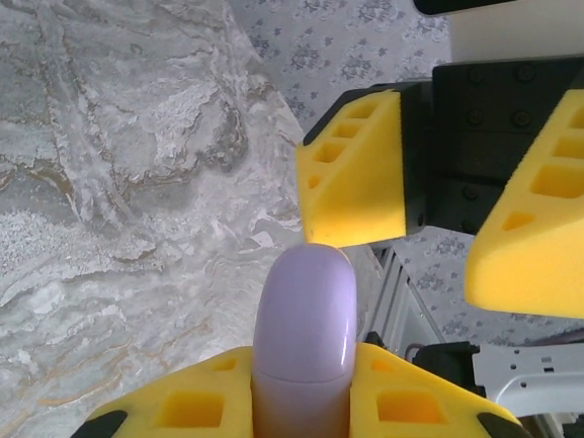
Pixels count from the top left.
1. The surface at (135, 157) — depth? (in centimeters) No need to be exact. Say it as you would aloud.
Thirty-four centimetres.
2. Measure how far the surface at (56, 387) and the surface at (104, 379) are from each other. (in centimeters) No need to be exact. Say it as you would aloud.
Three centimetres.
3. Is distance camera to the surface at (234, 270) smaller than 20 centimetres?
Nope.
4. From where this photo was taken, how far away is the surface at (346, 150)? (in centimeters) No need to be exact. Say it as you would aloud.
Twelve centimetres.
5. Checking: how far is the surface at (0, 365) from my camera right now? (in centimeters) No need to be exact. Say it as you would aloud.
Twenty-two centimetres.
